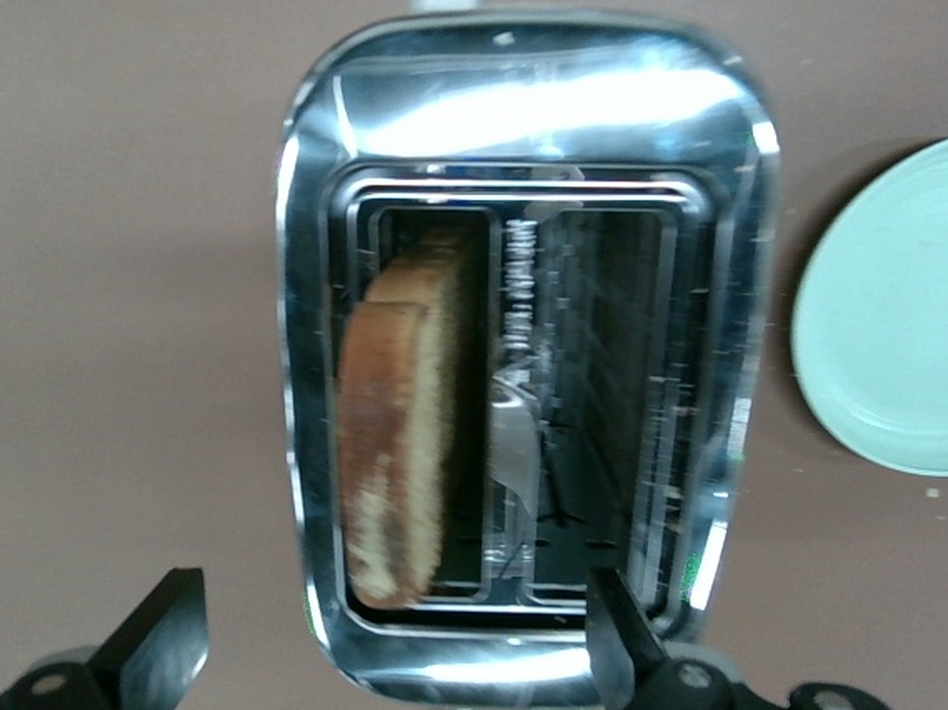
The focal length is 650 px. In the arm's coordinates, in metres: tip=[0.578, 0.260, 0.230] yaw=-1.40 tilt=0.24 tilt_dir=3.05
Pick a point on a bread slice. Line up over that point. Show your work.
Bread slice: at (405, 354)
Spot straight below the gripper: (403, 553)
Error right in the picture ≈ 0.002 m
Error up in the picture ≈ 0.053 m
Picture right, in the arm's axes = (cos(yaw), sin(yaw)) = (cos(-1.40), sin(-1.40)) = (0.170, -0.985)
Picture up, in the arm's axes = (-sin(yaw), cos(yaw)) = (0.985, 0.170)
Move = error right × picture right + error up × picture up = 0.002 × (0.170, -0.985) + 0.053 × (0.985, 0.170) = (0.053, 0.007) m
Target = tip + move = (0.578, 0.260) + (0.053, 0.007) = (0.631, 0.267) m
Distance to move = √(0.053² + 0.007²) = 0.053 m
Lined up before the move (within 0.02 m)? 0.053 ≥ 0.02, so no
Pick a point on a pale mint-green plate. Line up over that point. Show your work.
Pale mint-green plate: at (878, 320)
Spot straight below the gripper: (403, 553)
Error right in the picture ≈ 0.252 m
Error up in the picture ≈ -0.002 m
Picture right, in the arm's axes = (cos(yaw), sin(yaw)) = (cos(-1.40), sin(-1.40)) = (0.170, -0.985)
Picture up, in the arm's axes = (-sin(yaw), cos(yaw)) = (0.985, 0.170)
Move = error right × picture right + error up × picture up = 0.252 × (0.170, -0.985) + (-0.002) × (0.985, 0.170) = (0.041, -0.249) m
Target = tip + move = (0.578, 0.260) + (0.041, -0.249) = (0.619, 0.011) m
Distance to move = √(0.041² + (-0.249)²) = 0.252 m
Lined up before the move (within 0.02 m)? 0.252 ≥ 0.02, so no
